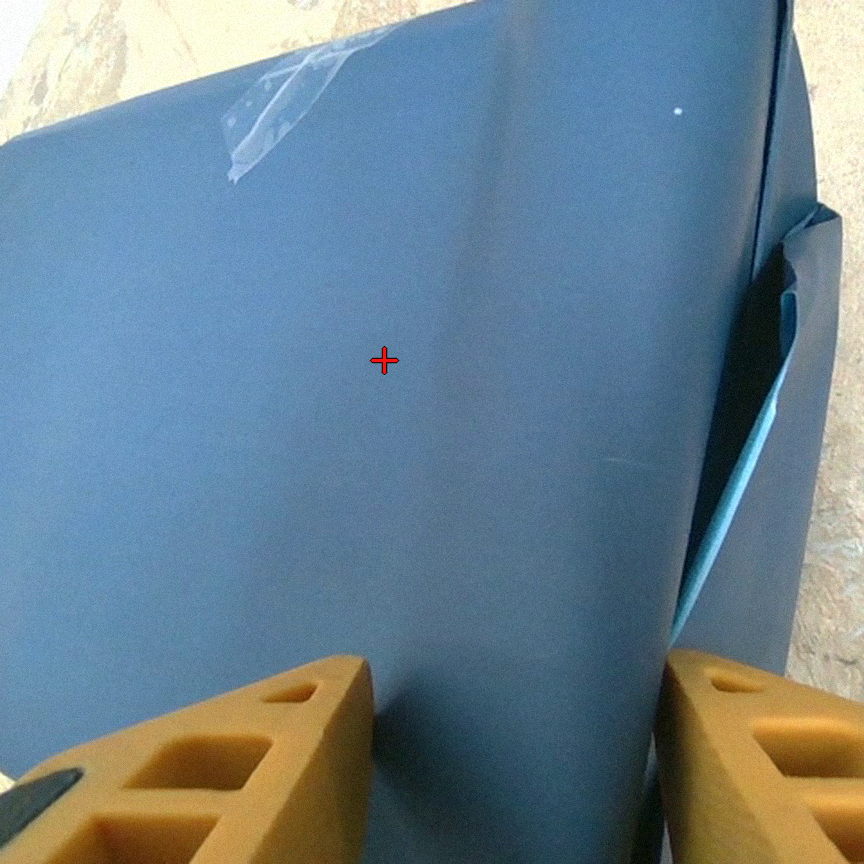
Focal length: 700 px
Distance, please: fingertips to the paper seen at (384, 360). 1.9 inches
